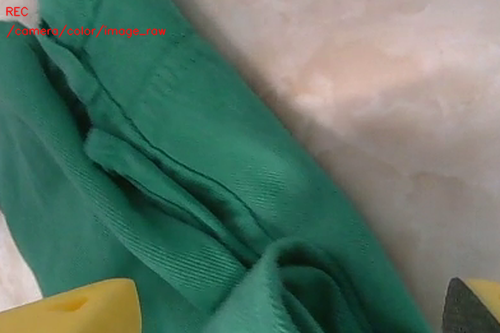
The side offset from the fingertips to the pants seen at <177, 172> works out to 4.7 cm to the left.
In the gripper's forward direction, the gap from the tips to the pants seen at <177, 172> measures 10.4 cm.
